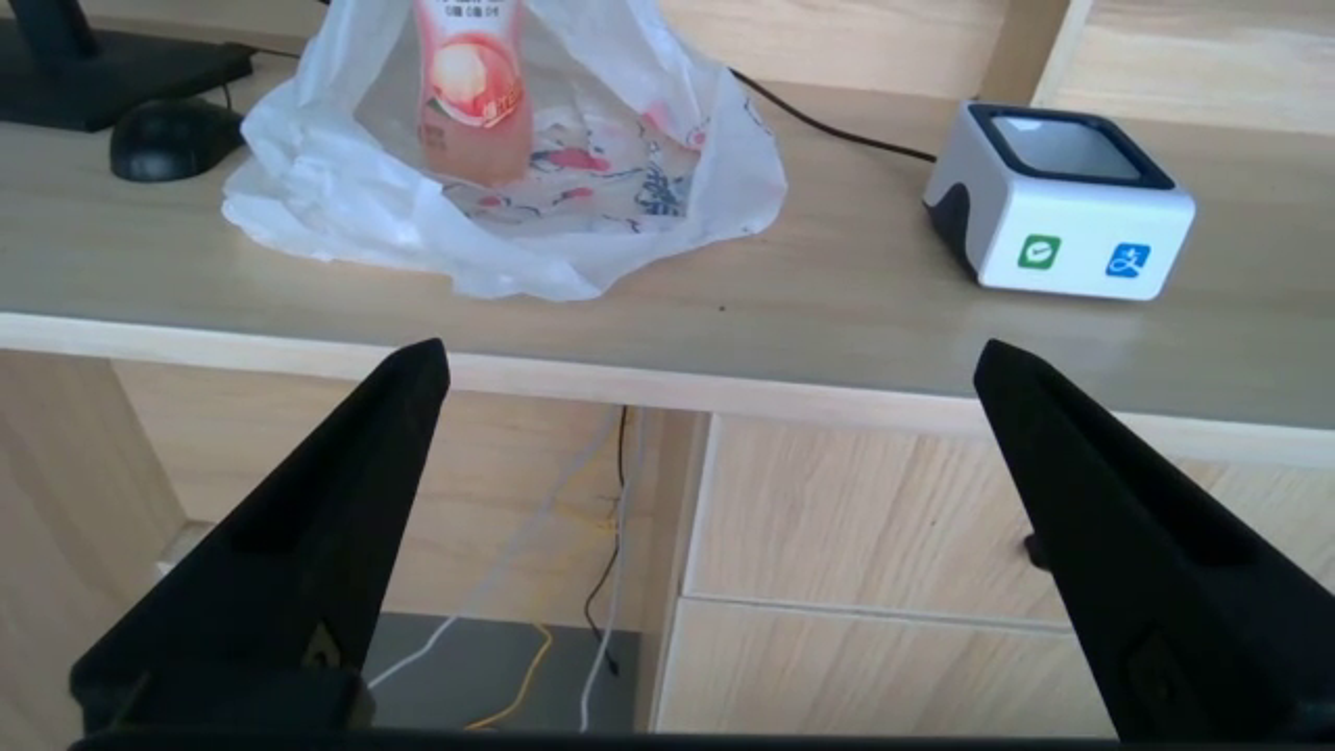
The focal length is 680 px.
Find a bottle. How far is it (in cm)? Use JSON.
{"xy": [474, 124], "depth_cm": 39.6}
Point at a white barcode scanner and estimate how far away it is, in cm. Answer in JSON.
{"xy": [1058, 209], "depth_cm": 32.9}
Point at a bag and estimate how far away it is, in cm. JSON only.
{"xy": [656, 180], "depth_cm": 38.7}
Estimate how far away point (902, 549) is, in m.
0.34
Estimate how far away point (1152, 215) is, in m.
0.33
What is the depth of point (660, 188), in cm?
37.8
